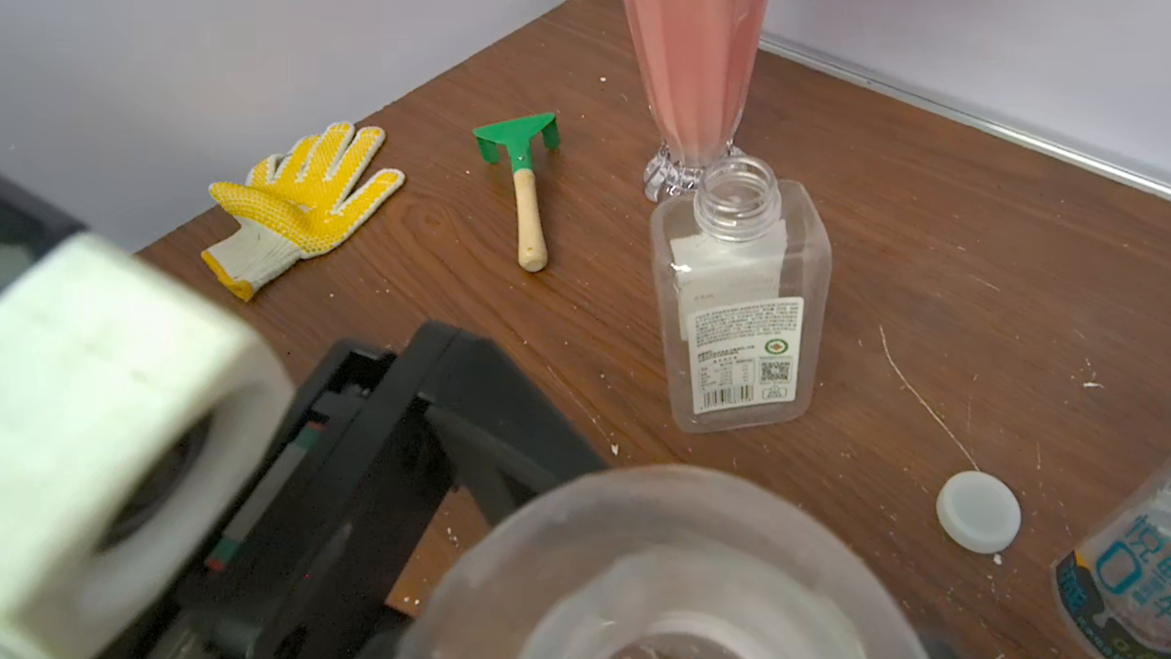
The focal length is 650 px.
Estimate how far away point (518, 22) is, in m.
0.823
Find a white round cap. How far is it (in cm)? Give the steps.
Location: (977, 505)
Edges: (958, 542), (1000, 480)
Size in the image = sqrt((1000 - 958)^2 + (542 - 480)^2) = 75 px
Actual size: about 4.4 cm
Distance = focal length * actual size / size in the image = 650 * 4.4 / 75 = 38.1 cm
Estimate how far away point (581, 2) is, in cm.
82.4
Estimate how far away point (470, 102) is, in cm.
69.4
